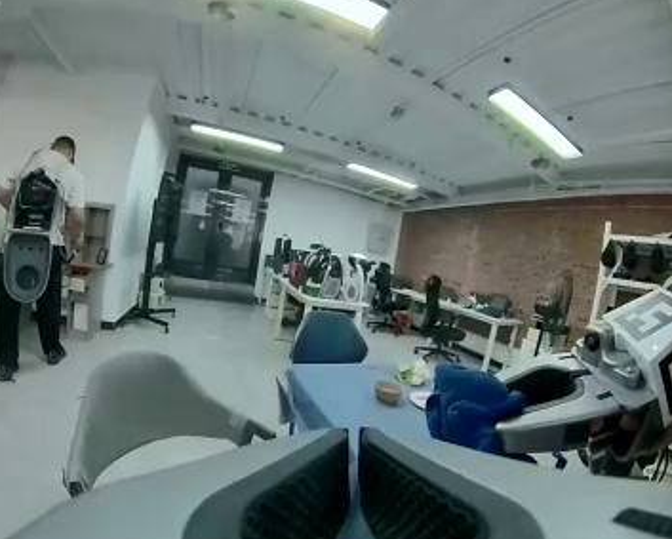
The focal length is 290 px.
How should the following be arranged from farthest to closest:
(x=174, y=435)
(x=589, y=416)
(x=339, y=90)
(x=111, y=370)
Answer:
1. (x=339, y=90)
2. (x=174, y=435)
3. (x=111, y=370)
4. (x=589, y=416)

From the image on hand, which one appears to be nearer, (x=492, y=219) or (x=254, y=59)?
(x=254, y=59)

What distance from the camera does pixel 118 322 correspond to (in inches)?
116.88

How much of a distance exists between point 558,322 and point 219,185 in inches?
219.98

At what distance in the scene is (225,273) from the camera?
531.1 cm

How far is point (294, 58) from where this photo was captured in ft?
8.236

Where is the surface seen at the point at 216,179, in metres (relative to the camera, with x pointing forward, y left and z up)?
(5.141, 2.245, 1.687)

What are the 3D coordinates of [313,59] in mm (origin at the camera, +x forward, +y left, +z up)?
(2508, 243, 2054)

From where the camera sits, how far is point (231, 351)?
3017mm

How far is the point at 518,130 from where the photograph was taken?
2.907 meters

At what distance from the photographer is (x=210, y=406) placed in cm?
78.7

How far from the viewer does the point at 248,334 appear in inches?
147.40

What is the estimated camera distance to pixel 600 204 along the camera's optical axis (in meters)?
3.019

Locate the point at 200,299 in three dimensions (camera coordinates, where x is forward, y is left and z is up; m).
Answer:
(5.037, 2.483, -0.538)

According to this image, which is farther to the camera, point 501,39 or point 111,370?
point 501,39

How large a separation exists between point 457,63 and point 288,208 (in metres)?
3.786

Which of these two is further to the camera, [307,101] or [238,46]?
[307,101]

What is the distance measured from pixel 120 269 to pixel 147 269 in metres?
0.324

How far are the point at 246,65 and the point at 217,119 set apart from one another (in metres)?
1.258

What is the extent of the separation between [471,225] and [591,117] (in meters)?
3.001

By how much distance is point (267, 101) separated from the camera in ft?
11.445

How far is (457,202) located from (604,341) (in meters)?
5.669

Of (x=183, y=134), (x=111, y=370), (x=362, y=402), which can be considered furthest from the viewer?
(x=183, y=134)
